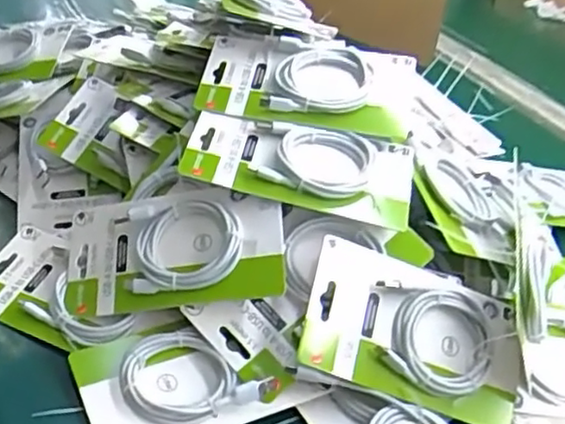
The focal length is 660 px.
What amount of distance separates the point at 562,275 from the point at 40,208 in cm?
48.9

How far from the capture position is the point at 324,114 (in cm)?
57.3

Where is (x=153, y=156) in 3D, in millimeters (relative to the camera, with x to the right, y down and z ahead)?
(-117, -50, 591)

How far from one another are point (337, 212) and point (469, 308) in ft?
0.40

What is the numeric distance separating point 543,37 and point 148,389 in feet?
4.19

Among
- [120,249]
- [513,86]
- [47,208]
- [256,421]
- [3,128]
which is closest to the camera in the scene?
[256,421]

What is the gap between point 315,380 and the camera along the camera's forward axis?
1.568 ft

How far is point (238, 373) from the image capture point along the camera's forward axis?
48.4 cm

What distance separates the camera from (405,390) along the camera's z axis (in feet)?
1.64

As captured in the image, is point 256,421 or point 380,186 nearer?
point 256,421

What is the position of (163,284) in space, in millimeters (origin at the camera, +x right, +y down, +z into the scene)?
(-90, 55, 495)

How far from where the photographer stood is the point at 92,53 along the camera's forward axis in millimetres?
749

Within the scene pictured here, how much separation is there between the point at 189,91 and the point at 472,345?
1.129 feet

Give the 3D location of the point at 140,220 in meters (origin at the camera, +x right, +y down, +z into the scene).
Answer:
(-0.115, 0.006, 0.529)

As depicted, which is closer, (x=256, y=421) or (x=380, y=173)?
(x=256, y=421)

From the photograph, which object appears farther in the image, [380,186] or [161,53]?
[161,53]

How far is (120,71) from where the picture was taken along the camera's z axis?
687 millimetres

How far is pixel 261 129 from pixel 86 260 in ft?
0.60

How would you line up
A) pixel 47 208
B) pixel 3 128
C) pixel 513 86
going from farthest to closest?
pixel 513 86 → pixel 3 128 → pixel 47 208

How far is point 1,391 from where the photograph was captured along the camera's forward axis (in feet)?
1.49

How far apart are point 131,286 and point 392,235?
0.20 meters

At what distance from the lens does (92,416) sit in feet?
1.46

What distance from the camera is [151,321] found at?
50.8 centimetres
